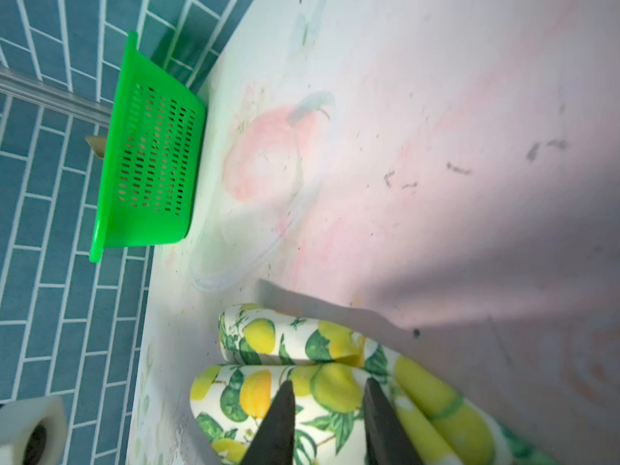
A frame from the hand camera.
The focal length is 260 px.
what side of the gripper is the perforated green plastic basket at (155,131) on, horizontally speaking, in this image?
left

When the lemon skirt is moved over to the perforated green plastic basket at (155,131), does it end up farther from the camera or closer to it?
farther

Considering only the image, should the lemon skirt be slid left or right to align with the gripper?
right

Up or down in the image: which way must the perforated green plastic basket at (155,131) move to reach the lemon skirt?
down

